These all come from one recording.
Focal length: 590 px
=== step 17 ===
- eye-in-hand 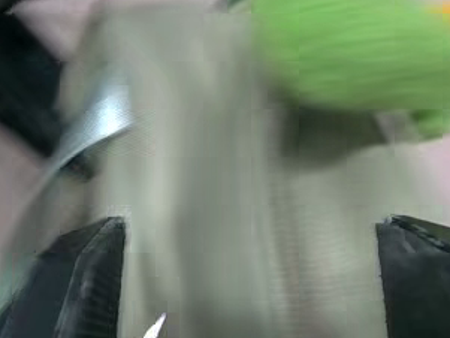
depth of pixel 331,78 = 13.3 centimetres
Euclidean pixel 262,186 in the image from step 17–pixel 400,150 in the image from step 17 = 4.0 centimetres
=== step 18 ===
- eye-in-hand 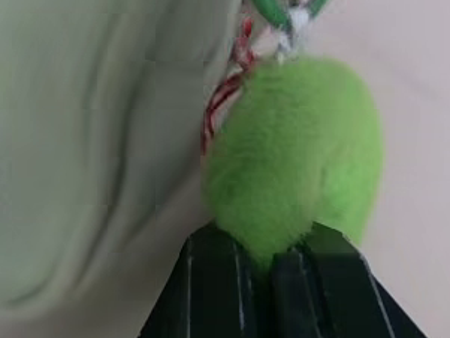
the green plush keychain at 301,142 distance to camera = 8.4 centimetres
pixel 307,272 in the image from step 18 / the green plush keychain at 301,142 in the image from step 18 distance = 2.0 centimetres
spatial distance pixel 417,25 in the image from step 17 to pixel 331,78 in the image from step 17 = 2.6 centimetres
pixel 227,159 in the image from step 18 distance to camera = 8.4 centimetres
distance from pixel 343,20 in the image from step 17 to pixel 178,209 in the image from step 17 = 5.7 centimetres
